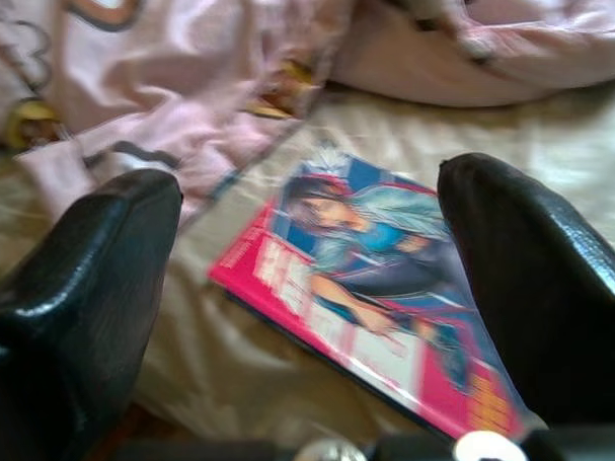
Looking at this photo, what's the depth of the point at (439, 85)? Reply in plain English.
Looking through the camera, the point at (439, 85) is about 36.4 cm away.
Is the book seen at (382, 287) nearer to the camera than the point at (563, 225), or the other way round? Reply in plain English.
In this photo, of the point at (563, 225) and the book seen at (382, 287), the one closer to the camera is the point at (563, 225).
What distance separates the book seen at (382, 287) from the point at (563, 225)? Reply in plain English.
The segment joining the book seen at (382, 287) and the point at (563, 225) has a length of 21.1 cm.
which of the point at (333, 398) and the point at (68, 133) does the camera see from farther away
Reply in plain English.
From the camera's viewpoint, the farther of the point at (333, 398) and the point at (68, 133) is the point at (68, 133).
